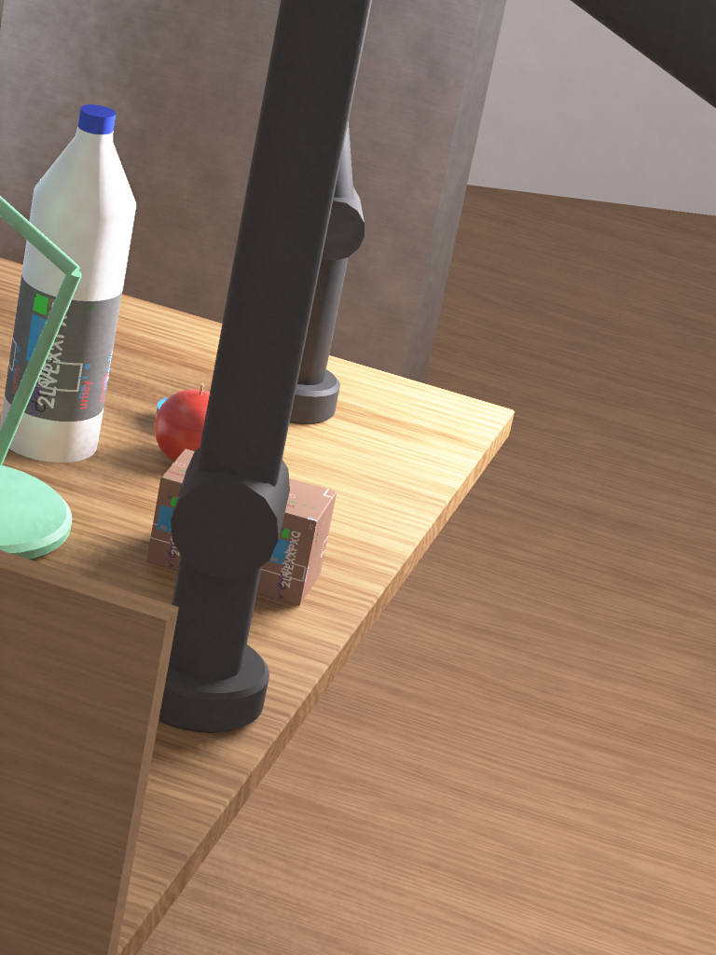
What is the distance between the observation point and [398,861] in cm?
310.7

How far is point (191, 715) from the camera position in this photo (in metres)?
2.087

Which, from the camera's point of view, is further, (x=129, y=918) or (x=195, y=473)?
(x=195, y=473)

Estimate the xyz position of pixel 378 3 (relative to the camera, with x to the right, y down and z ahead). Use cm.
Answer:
(2.9, -66.2, 391.8)

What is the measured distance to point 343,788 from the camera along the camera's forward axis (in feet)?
10.573

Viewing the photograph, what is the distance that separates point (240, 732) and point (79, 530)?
0.323 metres

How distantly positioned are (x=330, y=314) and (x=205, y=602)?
591mm

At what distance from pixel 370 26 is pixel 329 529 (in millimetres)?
1637

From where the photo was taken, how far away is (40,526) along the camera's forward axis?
2310 millimetres

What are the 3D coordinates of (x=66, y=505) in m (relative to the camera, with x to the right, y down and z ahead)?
(-0.245, 0.024, 2.356)

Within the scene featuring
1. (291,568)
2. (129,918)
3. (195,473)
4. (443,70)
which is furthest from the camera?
(443,70)

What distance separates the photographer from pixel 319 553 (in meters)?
2.329

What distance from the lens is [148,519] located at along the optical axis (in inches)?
94.35

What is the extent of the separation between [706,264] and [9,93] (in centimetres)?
148.0

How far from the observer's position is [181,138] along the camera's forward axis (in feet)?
13.395

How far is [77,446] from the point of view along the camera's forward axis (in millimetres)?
2466

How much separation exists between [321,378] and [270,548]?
24.37 inches

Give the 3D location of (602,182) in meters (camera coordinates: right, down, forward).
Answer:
(0.458, -0.553, 5.254)

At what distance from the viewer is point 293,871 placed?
3.050m

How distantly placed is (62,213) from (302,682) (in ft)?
1.531

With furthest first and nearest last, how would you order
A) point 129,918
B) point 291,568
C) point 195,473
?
point 291,568 → point 195,473 → point 129,918

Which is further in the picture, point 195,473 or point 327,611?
point 327,611
